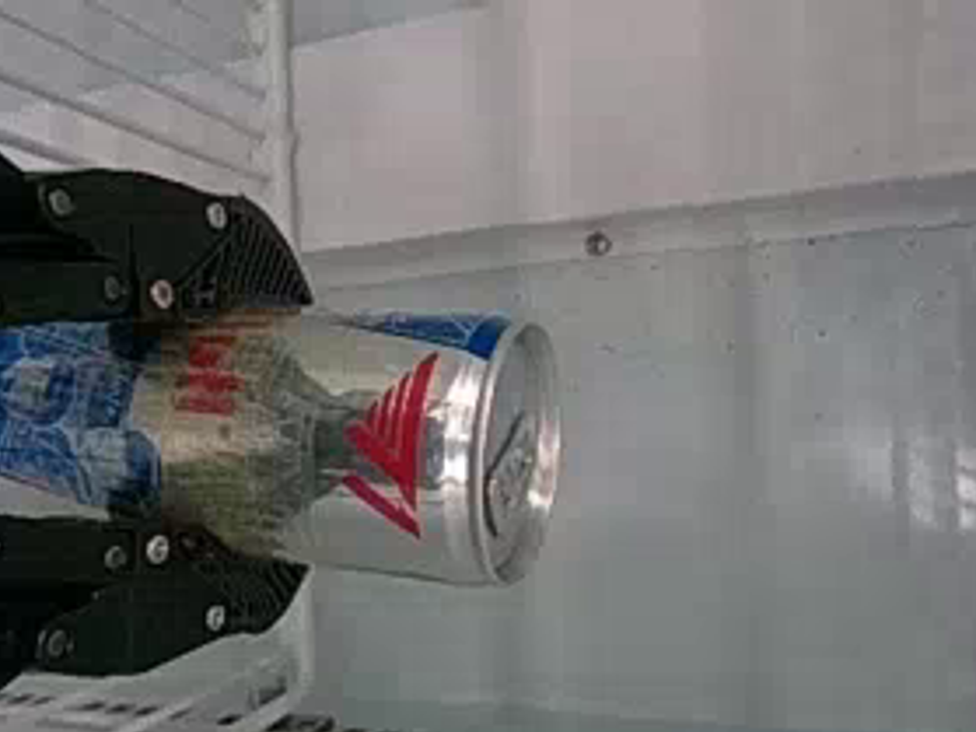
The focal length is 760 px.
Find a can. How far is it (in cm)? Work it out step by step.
Position in the image: (334, 436)
Edge pixels: (233, 544), (241, 313)
Span in the image = sqrt((241 - 233)**2 + (544 - 313)**2) = 231 px
Actual span ~ 4.4 cm
Distance = focal length * actual span / span in the image = 760 * 4.4 / 231 = 14.5 cm
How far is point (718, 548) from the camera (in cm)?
28.1
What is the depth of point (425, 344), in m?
0.138
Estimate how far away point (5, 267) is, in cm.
10.6
